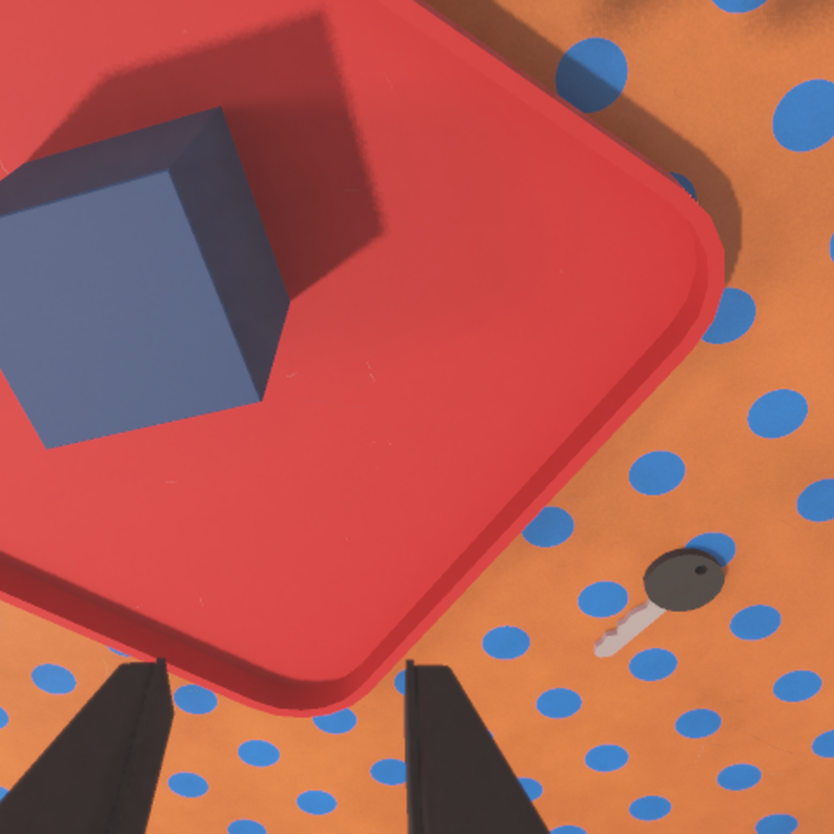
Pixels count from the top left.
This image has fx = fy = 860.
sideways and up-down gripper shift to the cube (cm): 4.0 to the left; 1.6 up
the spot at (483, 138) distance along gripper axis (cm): 13.9
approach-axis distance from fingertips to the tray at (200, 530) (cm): 14.3
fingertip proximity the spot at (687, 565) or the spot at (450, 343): spot at (450, 343)
